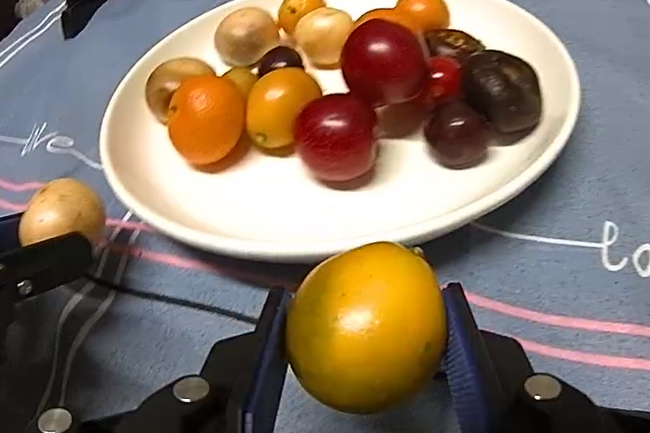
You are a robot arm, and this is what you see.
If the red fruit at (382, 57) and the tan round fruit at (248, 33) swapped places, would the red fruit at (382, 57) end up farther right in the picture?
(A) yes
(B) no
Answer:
B
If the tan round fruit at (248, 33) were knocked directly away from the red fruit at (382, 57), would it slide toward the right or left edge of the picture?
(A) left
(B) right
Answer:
A
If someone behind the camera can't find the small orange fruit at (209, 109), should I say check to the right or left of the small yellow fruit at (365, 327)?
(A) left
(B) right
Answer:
A
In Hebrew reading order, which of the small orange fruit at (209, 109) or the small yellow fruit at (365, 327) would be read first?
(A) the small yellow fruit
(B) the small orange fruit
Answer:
A
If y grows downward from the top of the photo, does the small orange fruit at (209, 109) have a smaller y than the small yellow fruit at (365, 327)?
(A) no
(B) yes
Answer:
B
